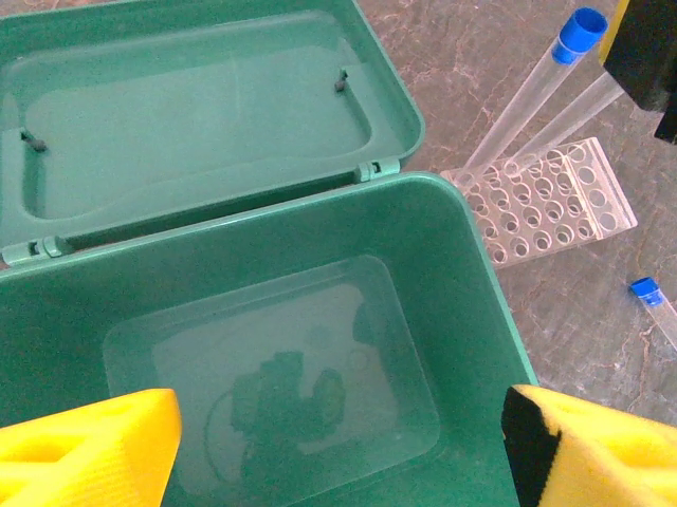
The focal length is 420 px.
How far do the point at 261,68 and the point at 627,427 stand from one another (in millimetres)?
258

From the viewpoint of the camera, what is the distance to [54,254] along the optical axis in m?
0.16

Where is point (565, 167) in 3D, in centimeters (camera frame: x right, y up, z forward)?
(17.8, 6.7, 31.8)

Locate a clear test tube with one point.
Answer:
(580, 108)

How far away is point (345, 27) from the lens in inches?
10.22

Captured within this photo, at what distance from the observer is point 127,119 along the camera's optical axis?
241 millimetres

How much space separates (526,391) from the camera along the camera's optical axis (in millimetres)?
84

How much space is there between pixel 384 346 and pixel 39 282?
0.672ft

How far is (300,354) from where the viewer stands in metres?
0.28

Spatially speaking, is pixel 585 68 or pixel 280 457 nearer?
pixel 280 457

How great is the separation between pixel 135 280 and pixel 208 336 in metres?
0.08

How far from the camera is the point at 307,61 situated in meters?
0.26

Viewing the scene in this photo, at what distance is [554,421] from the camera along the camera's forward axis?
0.235 feet

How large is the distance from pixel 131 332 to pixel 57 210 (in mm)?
100

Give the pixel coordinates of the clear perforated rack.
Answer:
[543, 201]

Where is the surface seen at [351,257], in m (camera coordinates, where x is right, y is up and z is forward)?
(0.013, -0.002, 0.304)

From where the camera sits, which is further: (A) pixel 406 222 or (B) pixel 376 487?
(B) pixel 376 487

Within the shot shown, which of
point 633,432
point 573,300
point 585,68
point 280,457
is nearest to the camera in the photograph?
point 633,432

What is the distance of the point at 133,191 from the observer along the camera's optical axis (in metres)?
0.20
